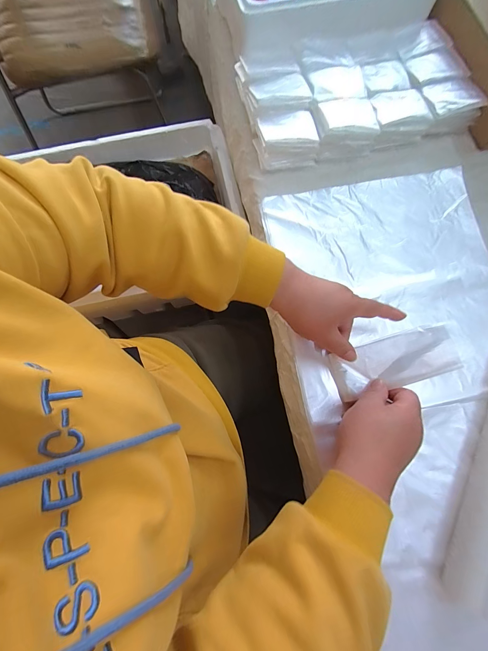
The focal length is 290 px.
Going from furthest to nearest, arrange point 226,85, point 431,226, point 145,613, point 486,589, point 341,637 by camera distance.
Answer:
point 226,85 > point 431,226 > point 486,589 > point 341,637 > point 145,613

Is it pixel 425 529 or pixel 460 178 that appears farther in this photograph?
pixel 460 178

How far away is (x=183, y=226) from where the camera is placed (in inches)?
10.86

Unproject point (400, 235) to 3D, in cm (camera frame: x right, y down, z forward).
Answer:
(22.0, -12.6, 43.9)

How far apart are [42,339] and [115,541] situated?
14.2 cm

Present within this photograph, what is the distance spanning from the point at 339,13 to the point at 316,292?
18.17 inches

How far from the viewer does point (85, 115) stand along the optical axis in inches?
47.11

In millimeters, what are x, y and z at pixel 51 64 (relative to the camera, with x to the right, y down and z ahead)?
(-504, -674, 752)

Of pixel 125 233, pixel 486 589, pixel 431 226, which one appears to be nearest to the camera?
pixel 125 233

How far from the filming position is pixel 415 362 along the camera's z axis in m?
0.34

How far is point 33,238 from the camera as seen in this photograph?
8.11 inches

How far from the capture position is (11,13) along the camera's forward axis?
78.7 centimetres

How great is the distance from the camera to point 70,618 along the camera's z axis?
5.57 inches

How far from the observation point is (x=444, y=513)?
342 mm

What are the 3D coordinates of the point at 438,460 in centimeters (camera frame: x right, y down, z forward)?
(22.9, 16.3, 35.9)

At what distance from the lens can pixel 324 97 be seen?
45.8 centimetres

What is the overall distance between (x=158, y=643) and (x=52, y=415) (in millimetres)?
155

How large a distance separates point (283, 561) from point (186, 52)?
5.554 feet

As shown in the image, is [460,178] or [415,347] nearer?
[415,347]

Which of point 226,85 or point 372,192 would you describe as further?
point 226,85

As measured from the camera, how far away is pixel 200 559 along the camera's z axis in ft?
1.01

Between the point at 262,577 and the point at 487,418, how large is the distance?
319 millimetres

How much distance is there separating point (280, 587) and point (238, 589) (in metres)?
0.04
